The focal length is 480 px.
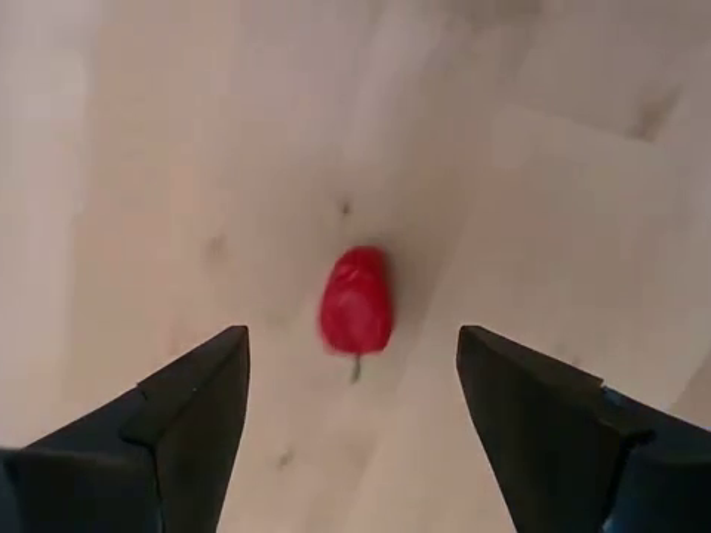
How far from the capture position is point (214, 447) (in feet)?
0.254

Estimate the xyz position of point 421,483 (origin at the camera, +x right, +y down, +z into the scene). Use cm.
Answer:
(2.6, 8.8, 19.5)

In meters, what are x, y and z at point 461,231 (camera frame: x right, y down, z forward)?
(0.035, -0.012, 0.164)

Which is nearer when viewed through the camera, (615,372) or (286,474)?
(615,372)

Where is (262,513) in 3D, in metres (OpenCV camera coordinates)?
(-0.041, 0.110, 0.210)

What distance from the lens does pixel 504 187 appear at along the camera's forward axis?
15.9 cm

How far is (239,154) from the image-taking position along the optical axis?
0.165 metres

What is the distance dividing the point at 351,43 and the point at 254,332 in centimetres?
10.8

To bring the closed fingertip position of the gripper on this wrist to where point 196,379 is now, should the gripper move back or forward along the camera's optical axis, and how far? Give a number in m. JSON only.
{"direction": "back", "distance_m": 0.035}

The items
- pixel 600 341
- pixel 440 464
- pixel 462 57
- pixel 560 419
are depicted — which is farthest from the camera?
pixel 440 464

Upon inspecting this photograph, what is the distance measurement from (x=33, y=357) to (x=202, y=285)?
93 mm

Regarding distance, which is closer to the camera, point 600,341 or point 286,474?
point 600,341

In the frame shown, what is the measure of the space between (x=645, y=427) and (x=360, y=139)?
4.68 inches

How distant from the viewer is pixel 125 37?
0.515ft

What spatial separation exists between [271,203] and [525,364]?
10.9cm

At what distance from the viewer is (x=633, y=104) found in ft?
0.486

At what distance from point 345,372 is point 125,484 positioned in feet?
0.453

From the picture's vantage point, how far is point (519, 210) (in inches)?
6.32

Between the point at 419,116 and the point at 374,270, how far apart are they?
0.168 feet

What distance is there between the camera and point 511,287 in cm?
16.8

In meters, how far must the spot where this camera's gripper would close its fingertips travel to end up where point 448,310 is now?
0.071

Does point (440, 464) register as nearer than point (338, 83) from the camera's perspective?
No

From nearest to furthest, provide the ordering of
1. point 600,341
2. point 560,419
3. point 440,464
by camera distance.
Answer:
point 560,419
point 600,341
point 440,464

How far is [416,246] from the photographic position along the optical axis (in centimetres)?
16.7

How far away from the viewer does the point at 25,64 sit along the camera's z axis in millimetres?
163

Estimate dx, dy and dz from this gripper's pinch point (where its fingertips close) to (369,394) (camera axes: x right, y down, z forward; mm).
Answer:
(4, 29, 76)

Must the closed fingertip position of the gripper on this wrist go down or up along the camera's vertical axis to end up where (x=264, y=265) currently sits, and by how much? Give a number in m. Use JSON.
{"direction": "up", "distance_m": 0.020}
